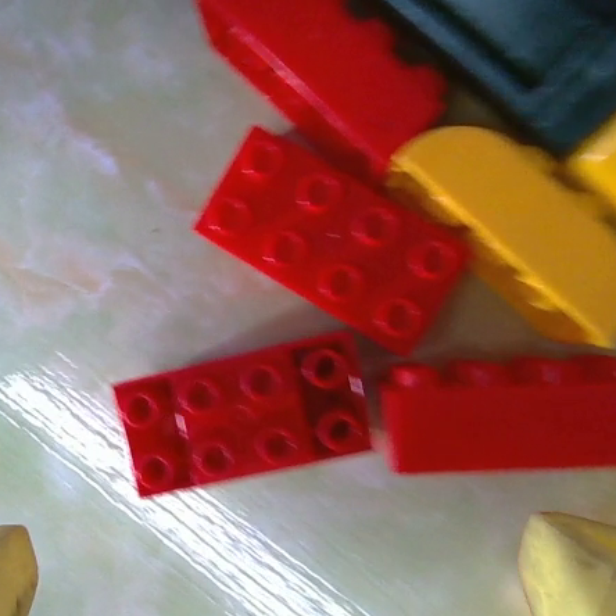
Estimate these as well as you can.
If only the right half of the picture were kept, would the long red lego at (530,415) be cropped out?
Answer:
no
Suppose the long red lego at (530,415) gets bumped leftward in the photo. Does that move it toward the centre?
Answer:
yes
